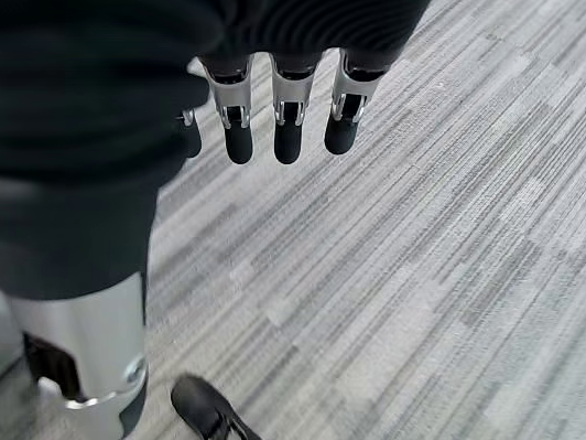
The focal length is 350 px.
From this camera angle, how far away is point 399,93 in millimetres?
853

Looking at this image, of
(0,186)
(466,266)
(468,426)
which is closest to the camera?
(0,186)

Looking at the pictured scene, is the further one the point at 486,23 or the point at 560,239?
the point at 486,23

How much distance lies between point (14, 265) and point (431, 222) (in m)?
0.712

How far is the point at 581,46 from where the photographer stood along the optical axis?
0.919 meters

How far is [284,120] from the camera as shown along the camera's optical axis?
150 millimetres

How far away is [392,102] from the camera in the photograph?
2.754 ft

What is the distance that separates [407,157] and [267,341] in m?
0.476

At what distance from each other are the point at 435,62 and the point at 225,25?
962 millimetres

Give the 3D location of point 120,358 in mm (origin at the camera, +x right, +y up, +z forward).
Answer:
(-58, -47, 111)

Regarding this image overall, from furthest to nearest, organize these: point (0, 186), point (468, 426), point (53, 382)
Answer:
point (468, 426)
point (53, 382)
point (0, 186)

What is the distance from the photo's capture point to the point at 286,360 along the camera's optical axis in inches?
22.82

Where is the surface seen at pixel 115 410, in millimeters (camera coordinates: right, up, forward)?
(-64, -68, 117)

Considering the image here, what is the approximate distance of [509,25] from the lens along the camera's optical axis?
95.7 cm

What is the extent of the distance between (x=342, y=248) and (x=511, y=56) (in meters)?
0.656

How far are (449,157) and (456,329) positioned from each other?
354 mm

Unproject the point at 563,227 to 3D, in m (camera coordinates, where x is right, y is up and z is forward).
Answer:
(0.501, -0.016, 0.702)

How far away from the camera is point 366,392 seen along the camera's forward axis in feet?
1.860

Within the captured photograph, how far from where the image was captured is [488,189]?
73.5cm

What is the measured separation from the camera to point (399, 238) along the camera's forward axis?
682mm

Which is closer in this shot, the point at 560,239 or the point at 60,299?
the point at 60,299

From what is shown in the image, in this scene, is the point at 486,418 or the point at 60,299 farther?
the point at 486,418

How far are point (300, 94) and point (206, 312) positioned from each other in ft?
1.792
